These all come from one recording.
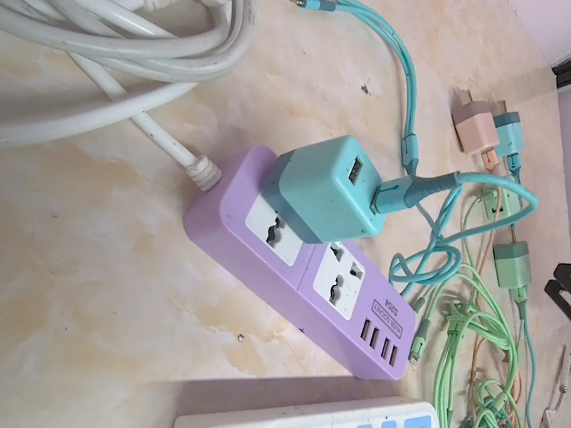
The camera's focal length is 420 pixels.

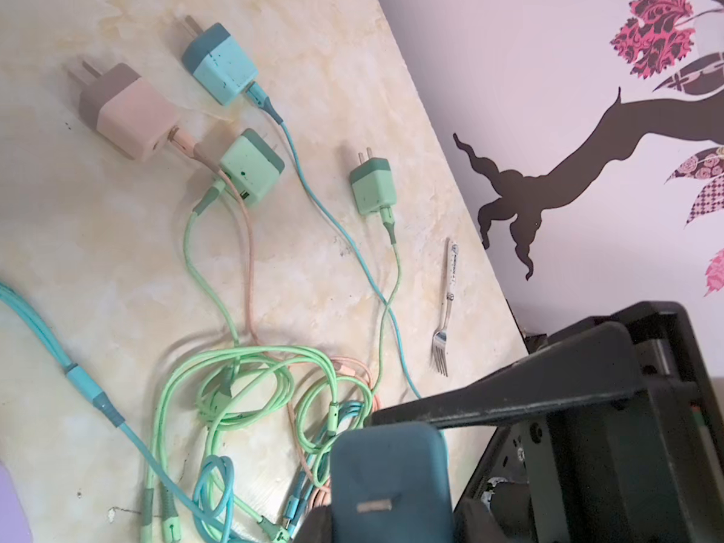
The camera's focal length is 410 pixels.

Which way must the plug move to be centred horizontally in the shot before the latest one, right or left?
left

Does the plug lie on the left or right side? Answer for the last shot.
left

